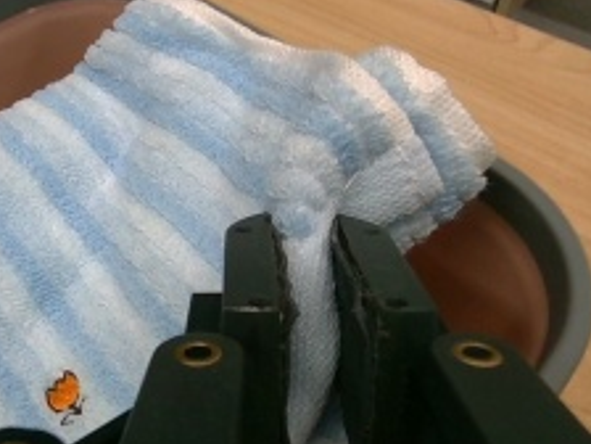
Input: I'd like the distance from the camera to point column 389, row 38. Measure in centimetres.
Output: about 31.7 cm
Input: I'd like the distance from the camera to point column 521, row 48. Measure in centimetres.
Output: about 31.5 cm
Input: I'd like the distance from the camera to point column 302, row 223. Measure in centimetres.
Output: about 9.8 cm
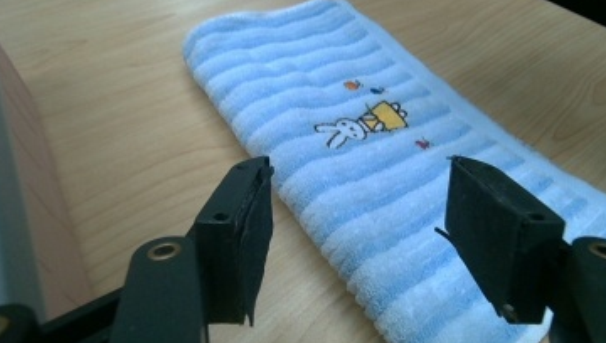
Input: I'd like the distance from the camera to point column 73, row 295. Measure in centimetres.
Output: about 11.8 cm
Input: I'd like the distance from the camera to point column 76, row 284. Measure in centimetres.
Output: about 14.3 cm
Input: I'd like the distance from the camera to point column 263, row 340. Measure in centimetres.
Output: about 15.4 cm
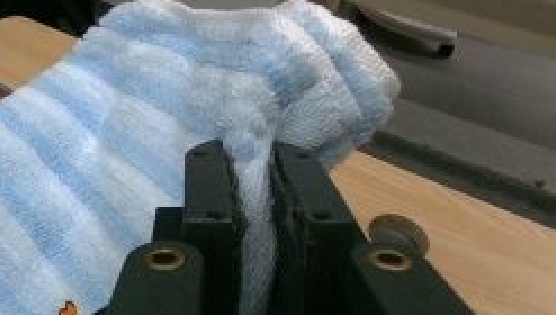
Input: I'd like the distance from the camera to point column 374, row 185. Measure in centimetres.
Output: about 46.8 cm
Input: I'd like the distance from the camera to point column 370, row 73. Measure in centimetres.
Output: about 13.4 cm
Input: I'd like the distance from the camera to point column 352, row 5. Measure in centimetres.
Output: about 203.9 cm
